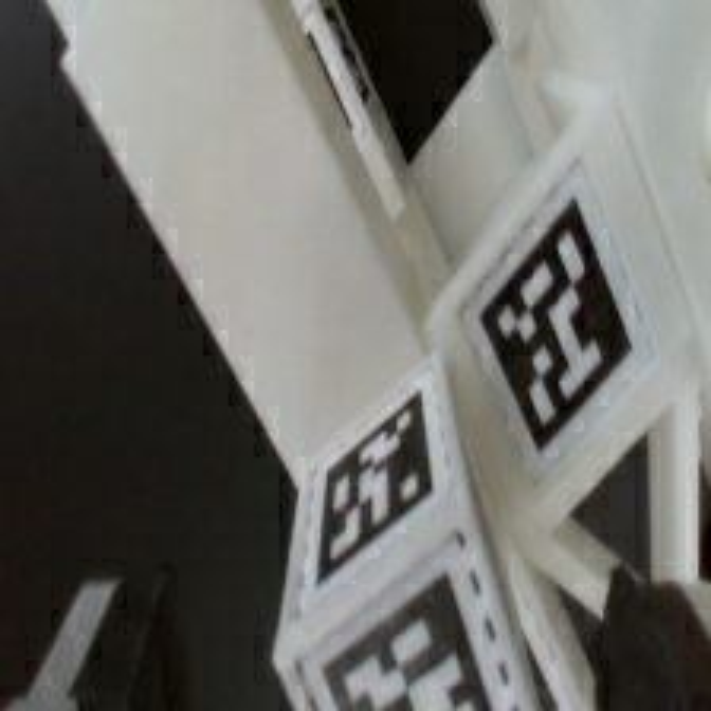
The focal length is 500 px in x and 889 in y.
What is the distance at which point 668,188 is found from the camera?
8.7cm

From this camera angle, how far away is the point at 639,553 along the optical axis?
0.22m

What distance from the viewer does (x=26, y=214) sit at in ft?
0.63

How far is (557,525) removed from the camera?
4.03 inches

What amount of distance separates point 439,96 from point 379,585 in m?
0.14

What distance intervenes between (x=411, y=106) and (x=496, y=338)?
4.00 inches

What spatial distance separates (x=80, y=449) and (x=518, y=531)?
180mm

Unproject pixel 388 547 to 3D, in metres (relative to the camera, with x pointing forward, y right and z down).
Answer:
(0.070, 0.004, 0.015)

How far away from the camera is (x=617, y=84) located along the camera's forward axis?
8.3 cm

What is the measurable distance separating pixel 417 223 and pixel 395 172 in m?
0.01

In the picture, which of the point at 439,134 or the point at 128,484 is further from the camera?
the point at 128,484

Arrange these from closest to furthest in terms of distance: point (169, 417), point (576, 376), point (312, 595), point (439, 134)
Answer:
point (312, 595)
point (576, 376)
point (439, 134)
point (169, 417)

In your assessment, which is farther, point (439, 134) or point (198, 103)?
point (439, 134)

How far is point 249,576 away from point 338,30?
129mm

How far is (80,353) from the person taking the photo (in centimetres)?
20.0

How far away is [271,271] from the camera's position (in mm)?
92

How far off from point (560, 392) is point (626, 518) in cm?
14.2

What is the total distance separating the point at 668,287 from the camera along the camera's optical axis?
3.56 inches

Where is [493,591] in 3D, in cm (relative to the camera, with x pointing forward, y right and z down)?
(6.8, 1.8, 1.8)

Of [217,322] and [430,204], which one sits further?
[430,204]

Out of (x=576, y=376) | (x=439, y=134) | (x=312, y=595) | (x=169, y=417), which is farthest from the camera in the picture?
(x=169, y=417)

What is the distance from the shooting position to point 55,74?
18.1 centimetres

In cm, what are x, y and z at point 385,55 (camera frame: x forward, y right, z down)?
(17.9, 0.9, -5.9)
